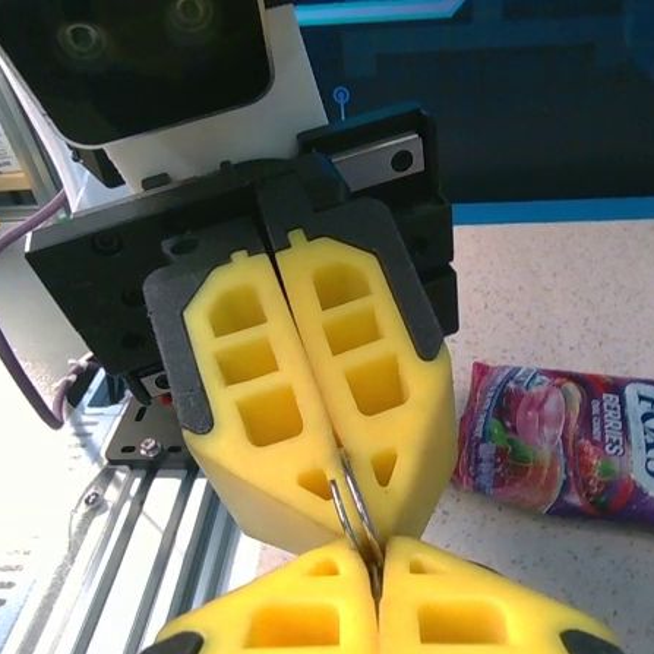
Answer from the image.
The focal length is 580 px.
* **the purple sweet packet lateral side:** Right.
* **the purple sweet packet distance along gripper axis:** 238 millimetres.
